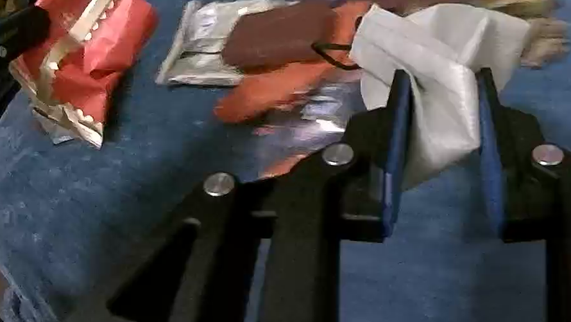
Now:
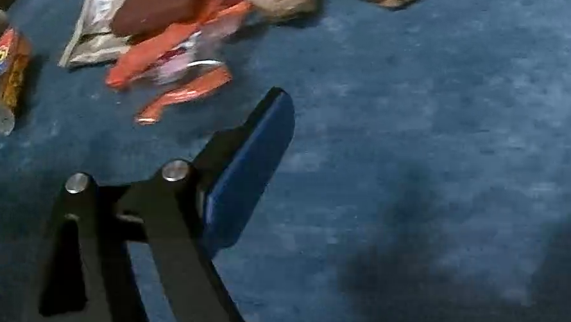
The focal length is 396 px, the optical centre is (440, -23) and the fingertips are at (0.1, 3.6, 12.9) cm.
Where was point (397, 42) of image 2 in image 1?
[536, 106]
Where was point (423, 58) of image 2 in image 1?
[561, 127]
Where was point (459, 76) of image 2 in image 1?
out of view
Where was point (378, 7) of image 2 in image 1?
[516, 64]
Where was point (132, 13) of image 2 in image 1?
[247, 42]
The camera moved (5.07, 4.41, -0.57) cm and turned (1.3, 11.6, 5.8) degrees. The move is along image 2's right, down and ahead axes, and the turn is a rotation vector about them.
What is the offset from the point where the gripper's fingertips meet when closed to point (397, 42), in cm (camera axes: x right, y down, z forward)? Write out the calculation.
Match in image 1: (536, 106)
Lens distortion: too large to triangulate
Depth by eye ≈ 25.9 cm
Right of the camera = (x - centre x) · depth / focal length = (397 - 440) · 25.9 / 396 = -2.8 cm
Down from the camera = (y - centre y) · depth / focal length = (42 - (-23)) · 25.9 / 396 = 4.3 cm
From the fingertips = (right, down, depth) - fingertips = (-2.8, 4.3, 25.9) - (0.1, 3.6, 12.9) = (-2.9, 0.7, 13.0) cm
Between the fingers? no
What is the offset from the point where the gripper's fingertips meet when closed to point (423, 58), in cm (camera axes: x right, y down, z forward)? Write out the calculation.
Match in image 1: (561, 127)
Lens distortion: too large to triangulate
Depth by eye ≈ 24.5 cm
Right of the camera = (x - centre x) · depth / focal length = (423 - 440) · 24.5 / 396 = -1.1 cm
Down from the camera = (y - centre y) · depth / focal length = (58 - (-23)) · 24.5 / 396 = 5.0 cm
From the fingertips = (right, down, depth) - fingertips = (-1.1, 5.0, 24.5) - (0.1, 3.6, 12.9) = (-1.2, 1.4, 11.6) cm
Between the fingers? no
